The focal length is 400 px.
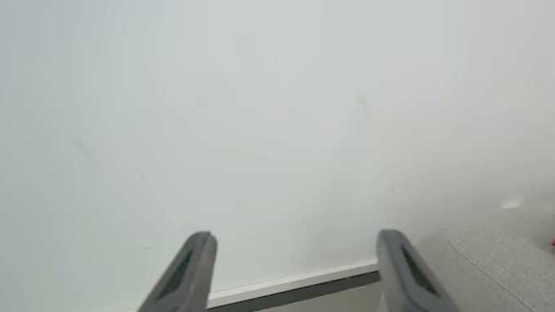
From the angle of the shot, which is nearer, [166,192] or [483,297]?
[483,297]

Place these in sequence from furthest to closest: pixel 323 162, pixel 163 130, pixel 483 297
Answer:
1. pixel 323 162
2. pixel 163 130
3. pixel 483 297

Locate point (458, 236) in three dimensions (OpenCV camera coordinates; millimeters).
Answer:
(255, 112, 545)

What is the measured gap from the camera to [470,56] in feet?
2.427

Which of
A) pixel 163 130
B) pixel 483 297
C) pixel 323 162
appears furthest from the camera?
pixel 323 162

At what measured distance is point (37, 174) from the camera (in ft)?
1.662

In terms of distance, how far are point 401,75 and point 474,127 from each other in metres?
0.257

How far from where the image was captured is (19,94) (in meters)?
0.466

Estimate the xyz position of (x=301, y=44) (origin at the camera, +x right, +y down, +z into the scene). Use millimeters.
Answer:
(36, -156, 593)

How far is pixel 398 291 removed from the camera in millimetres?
84

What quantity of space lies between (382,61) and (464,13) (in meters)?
0.169

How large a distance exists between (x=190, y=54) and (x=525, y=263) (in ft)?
1.634

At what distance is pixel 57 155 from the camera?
50.9 centimetres

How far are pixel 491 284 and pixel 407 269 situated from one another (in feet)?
1.528

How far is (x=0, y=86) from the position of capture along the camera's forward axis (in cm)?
45.5

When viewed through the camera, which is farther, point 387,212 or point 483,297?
point 387,212

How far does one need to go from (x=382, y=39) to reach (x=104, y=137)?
0.433 m

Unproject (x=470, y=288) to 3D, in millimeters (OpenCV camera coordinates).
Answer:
(245, 166, 478)

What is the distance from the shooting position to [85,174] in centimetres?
53.3

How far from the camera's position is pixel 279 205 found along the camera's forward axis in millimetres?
700

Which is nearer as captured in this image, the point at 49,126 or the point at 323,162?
the point at 49,126

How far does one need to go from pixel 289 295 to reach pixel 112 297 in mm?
351

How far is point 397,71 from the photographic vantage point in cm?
68.7
